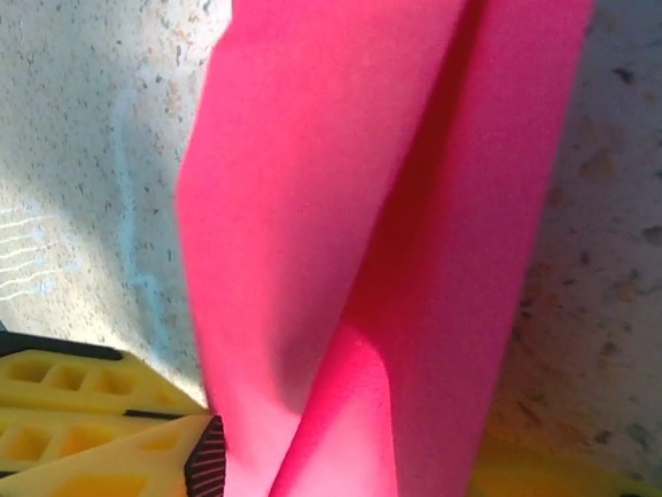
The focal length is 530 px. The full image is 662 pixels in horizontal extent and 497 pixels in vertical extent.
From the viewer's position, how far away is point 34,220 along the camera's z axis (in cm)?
27.9

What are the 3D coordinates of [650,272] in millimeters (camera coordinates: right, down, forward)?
(39, 3, 66)

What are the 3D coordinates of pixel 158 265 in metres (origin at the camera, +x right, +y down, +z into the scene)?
(-0.057, 0.006, 0.171)

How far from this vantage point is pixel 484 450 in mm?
76

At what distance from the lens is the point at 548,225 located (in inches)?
2.89

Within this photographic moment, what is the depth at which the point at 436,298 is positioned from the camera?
77 millimetres

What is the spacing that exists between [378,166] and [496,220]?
0.066 feet

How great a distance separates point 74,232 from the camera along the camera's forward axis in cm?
23.0

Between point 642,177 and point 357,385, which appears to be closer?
point 642,177

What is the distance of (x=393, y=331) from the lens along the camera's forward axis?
0.281 feet

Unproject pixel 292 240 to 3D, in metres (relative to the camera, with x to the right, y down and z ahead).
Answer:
(-0.007, -0.002, 0.098)

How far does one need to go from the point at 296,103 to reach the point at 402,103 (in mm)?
22

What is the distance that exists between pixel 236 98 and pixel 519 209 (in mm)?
59

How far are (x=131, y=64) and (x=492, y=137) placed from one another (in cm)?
12.0

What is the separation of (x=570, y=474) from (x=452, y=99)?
0.05 meters

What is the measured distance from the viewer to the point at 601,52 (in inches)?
2.49

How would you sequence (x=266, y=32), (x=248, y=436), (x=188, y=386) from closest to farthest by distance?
(x=266, y=32), (x=248, y=436), (x=188, y=386)

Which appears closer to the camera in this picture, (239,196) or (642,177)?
(642,177)

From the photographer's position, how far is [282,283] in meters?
0.10

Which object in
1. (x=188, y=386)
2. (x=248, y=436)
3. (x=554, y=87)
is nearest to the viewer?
(x=554, y=87)

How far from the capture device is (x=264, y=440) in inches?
4.94

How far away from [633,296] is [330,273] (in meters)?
0.05
